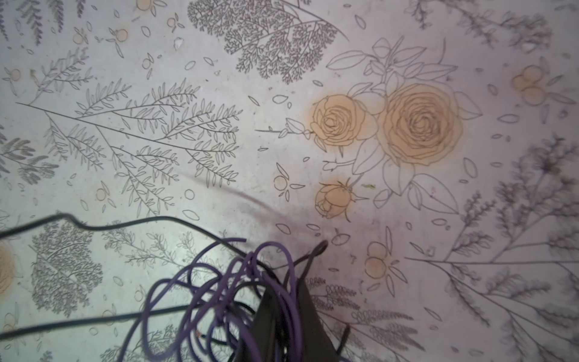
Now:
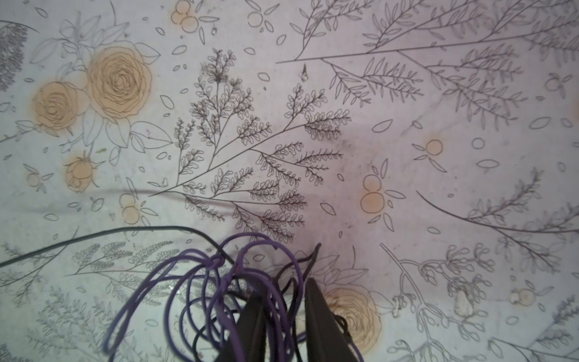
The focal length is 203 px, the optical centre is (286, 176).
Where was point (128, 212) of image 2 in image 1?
[372, 263]
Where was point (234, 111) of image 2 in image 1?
[553, 212]
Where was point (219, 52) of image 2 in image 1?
[560, 139]
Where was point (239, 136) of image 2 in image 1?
[548, 242]
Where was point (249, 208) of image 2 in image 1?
[527, 328]
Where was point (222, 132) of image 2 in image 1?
[527, 228]
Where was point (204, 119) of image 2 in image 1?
[508, 205]
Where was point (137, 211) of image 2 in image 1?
[384, 266]
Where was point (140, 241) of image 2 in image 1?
[375, 300]
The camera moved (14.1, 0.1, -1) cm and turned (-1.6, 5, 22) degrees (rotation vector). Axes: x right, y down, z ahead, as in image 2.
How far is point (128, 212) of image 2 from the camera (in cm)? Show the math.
In image 1: (372, 263)
Lens distortion: small
Without the rotation = (372, 263) rotated by (1.6, -5, -22) degrees = (375, 220)
Disparity in x = 375 - 128 = 247 px
Pixels from centre = 375 - 286 = 89 px
Depth = (focal length × move right - pixels from centre × move ahead) / disparity = (203 × 14.1 - 89 × (-1)) / 247 = (2862.3 - (-89)) / 247 = 2951.3 / 247 = 11.9 cm
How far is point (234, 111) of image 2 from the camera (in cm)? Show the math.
In image 1: (553, 212)
Lens distortion: small
Without the rotation = (553, 212) rotated by (1.6, -5, -22) degrees = (504, 114)
Disparity in x = 504 - 234 = 270 px
Pixels from centre = 504 - 286 = 218 px
Depth = (focal length × move right - pixels from centre × move ahead) / disparity = (203 × 14.1 - 218 × (-1)) / 270 = (2862.3 - (-218)) / 270 = 3080.3 / 270 = 11.4 cm
